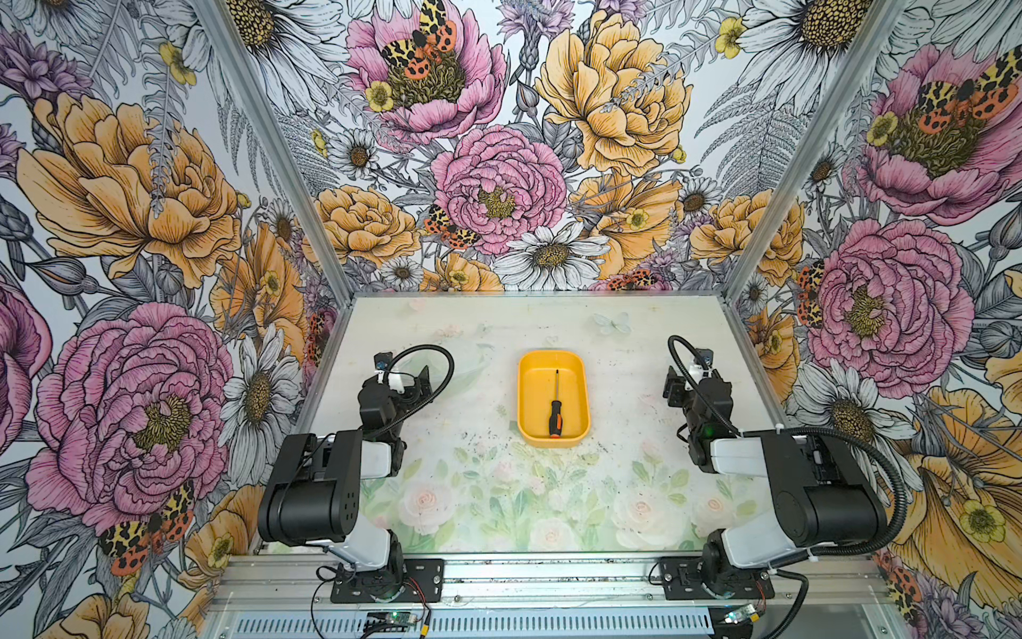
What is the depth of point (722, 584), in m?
0.696
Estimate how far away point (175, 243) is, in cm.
66.0
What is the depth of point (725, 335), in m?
1.169
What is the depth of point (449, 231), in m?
1.109
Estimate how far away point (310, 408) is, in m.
1.044
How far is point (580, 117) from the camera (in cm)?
88.9
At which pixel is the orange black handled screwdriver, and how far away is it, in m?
(555, 420), 0.931 m
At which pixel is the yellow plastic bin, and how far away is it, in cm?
(536, 368), 103.5 cm
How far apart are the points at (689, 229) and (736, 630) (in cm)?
90.1
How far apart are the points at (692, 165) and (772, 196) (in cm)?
24.0
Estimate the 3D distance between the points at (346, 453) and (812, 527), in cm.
54.5
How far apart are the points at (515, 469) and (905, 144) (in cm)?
95.6
